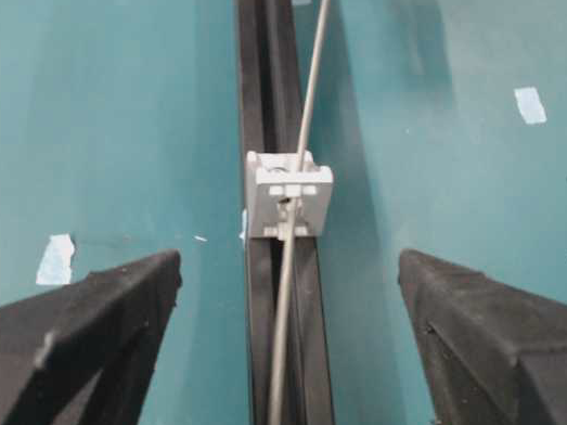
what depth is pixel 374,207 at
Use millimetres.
249 mm or so.
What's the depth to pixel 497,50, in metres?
Close to 0.298 m.
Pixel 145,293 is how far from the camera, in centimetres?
Around 12.3 cm.
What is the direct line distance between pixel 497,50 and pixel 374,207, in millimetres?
~100 mm
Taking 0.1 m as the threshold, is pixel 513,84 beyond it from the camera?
yes
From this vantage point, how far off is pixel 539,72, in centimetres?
Around 29.3 cm.
